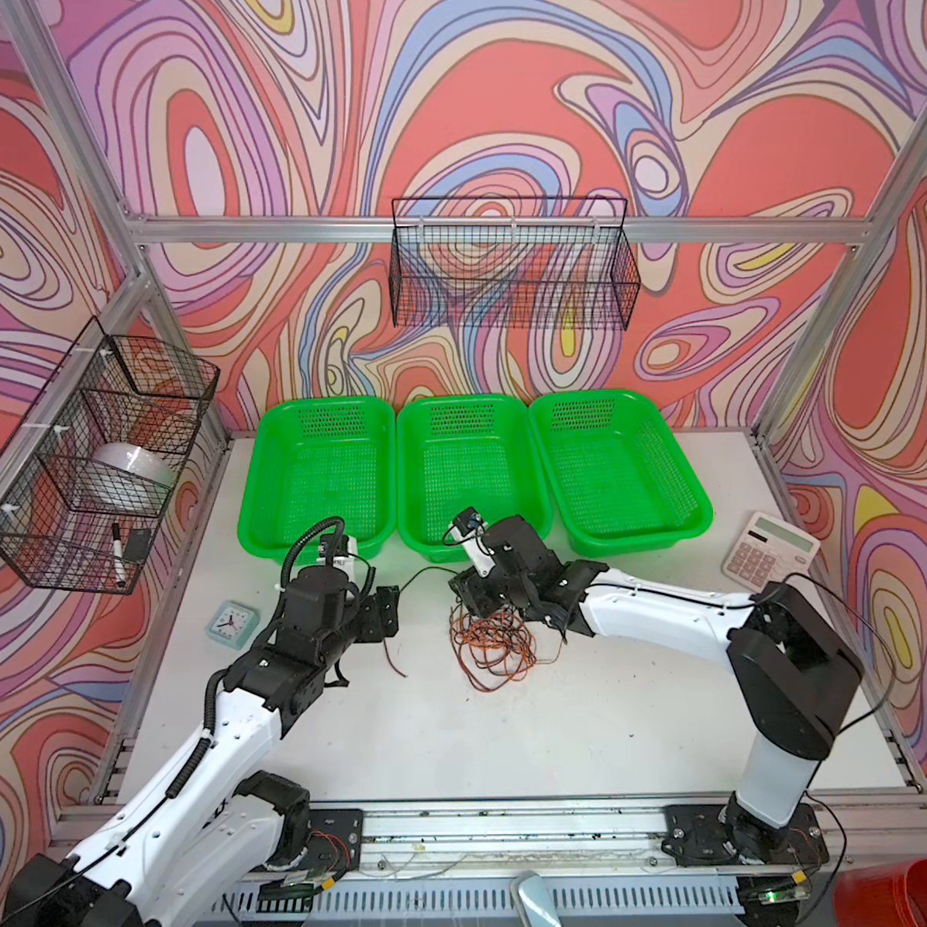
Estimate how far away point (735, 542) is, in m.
1.046
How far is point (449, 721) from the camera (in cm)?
84.8
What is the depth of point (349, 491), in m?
1.126
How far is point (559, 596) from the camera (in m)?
0.651
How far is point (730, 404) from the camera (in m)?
1.257
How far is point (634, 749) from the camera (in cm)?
83.4
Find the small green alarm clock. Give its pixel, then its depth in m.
(231, 623), 0.919 m
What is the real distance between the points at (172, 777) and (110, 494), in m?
0.420
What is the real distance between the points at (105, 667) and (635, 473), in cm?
99.4
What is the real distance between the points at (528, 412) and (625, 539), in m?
0.343
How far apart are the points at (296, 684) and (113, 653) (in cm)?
49.5
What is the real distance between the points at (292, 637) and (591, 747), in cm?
47.6
